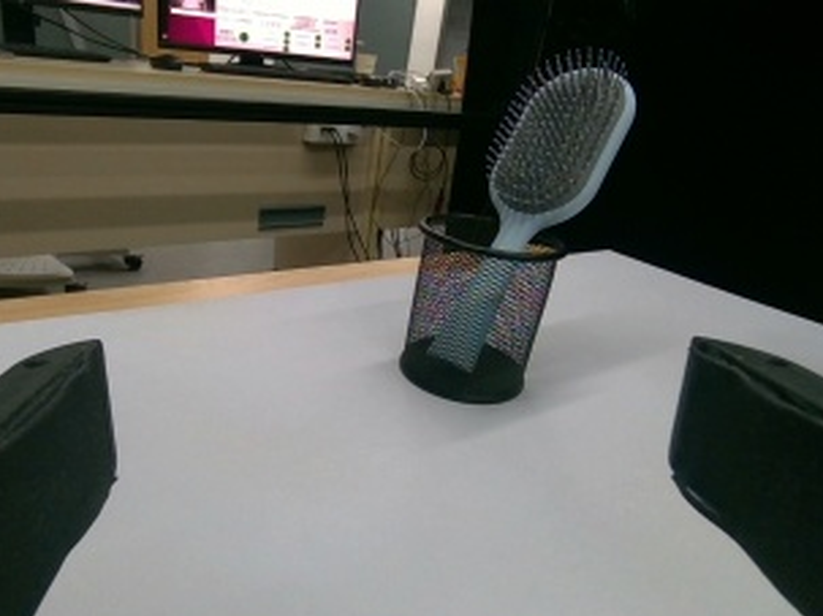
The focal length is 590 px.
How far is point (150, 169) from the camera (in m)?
1.43
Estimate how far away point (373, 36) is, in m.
3.25
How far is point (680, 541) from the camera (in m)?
0.27
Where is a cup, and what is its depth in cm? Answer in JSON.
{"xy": [484, 286], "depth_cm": 33.5}
